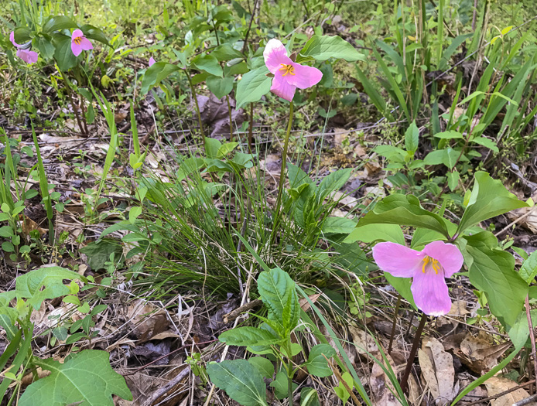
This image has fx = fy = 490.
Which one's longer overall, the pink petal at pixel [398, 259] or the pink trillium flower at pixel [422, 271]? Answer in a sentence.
When sizing up the pink petal at pixel [398, 259] and the pink trillium flower at pixel [422, 271], the larger one is the pink trillium flower.
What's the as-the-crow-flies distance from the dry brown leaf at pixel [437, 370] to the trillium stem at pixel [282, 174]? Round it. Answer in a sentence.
The Euclidean distance from the dry brown leaf at pixel [437, 370] to the trillium stem at pixel [282, 174] measures 12 in.
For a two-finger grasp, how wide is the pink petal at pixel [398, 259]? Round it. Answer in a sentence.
Side to side, the width of the pink petal at pixel [398, 259] is about 1 in.
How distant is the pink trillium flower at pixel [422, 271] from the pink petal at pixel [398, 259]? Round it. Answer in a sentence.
The pink trillium flower at pixel [422, 271] lies at a distance from the pink petal at pixel [398, 259] of about 1 in.
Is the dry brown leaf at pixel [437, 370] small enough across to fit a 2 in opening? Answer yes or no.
yes
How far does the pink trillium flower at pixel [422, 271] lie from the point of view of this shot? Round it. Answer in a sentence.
The camera is separated from the pink trillium flower at pixel [422, 271] by 17 in.
